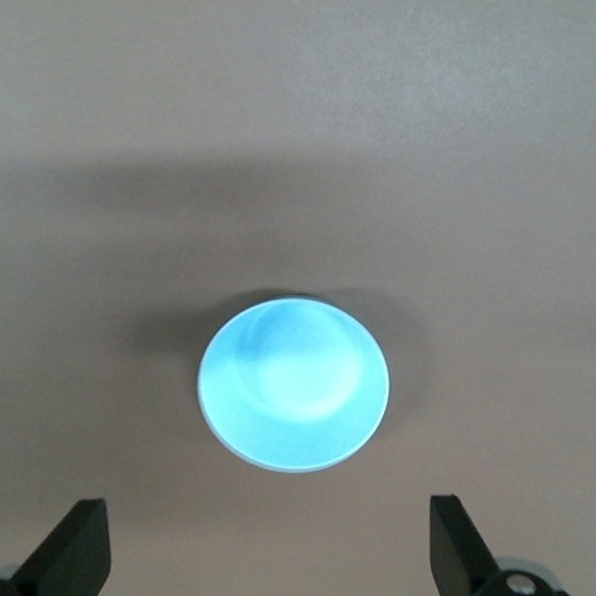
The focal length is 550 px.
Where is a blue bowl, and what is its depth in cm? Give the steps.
Pixel: (294, 377)
Edge pixels: (209, 343), (376, 426)
Span in the image = √((376 - 209)² + (426 - 343)²) = 186 px
Actual span ≈ 12.1 cm
Distance from the camera = focal length · actual span / span in the image = 550 · 12.1 / 186 = 35.8 cm
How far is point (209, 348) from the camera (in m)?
0.36
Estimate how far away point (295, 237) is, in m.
0.35
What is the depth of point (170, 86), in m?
0.33
